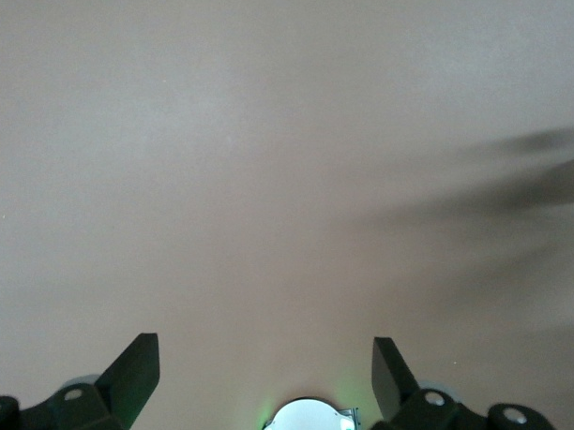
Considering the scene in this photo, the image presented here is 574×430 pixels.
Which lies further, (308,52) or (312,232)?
(312,232)

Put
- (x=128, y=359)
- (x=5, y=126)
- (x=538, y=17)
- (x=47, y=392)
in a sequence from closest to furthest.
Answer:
(x=128, y=359)
(x=538, y=17)
(x=5, y=126)
(x=47, y=392)

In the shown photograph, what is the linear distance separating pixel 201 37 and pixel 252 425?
72.7 centimetres

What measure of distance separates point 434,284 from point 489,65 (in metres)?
0.374

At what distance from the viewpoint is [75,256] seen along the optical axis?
0.659 m

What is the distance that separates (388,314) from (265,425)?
0.340 meters

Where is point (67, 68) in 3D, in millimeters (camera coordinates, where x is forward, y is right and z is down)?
(591, -356, -238)

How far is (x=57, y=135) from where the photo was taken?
0.614m

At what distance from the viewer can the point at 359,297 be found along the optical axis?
0.658 m

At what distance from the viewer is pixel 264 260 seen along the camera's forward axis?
65.0cm

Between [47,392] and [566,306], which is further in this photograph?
[47,392]

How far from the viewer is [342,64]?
1.894 feet

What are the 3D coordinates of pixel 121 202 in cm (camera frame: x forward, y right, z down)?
(63.5, -28.9, -2.1)

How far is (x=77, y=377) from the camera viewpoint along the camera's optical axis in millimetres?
711

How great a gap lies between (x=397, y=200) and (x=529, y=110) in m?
0.253

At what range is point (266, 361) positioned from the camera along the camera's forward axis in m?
0.692

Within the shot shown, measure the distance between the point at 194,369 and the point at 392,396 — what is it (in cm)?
66.5

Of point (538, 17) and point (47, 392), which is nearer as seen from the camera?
point (538, 17)

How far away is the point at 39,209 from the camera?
0.642 m

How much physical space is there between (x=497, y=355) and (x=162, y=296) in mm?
638

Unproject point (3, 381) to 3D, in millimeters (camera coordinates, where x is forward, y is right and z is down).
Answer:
(719, -566, 333)

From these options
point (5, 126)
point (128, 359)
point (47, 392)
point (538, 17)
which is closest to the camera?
point (128, 359)

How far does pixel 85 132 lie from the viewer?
0.612m
